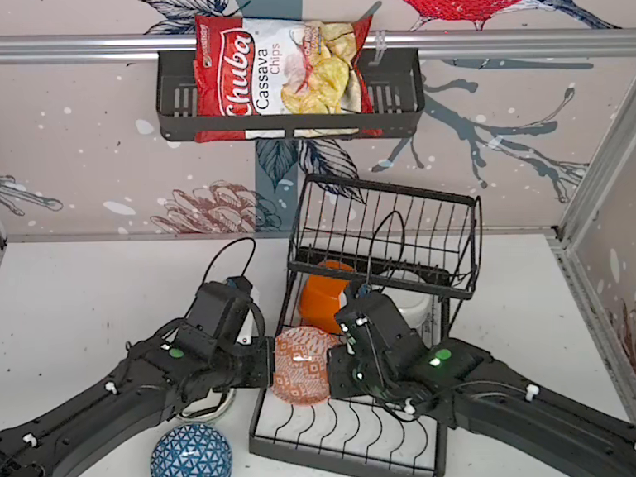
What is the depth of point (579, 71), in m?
1.00
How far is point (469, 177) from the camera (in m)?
1.19
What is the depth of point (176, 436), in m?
0.88
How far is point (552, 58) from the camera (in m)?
0.99
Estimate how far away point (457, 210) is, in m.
0.93
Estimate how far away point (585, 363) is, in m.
1.05
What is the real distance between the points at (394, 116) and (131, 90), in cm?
44.6
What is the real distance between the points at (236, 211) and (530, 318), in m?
0.60
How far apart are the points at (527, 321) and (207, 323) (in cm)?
69.8
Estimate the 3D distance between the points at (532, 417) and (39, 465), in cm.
41.6
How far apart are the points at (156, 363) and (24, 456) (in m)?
0.18
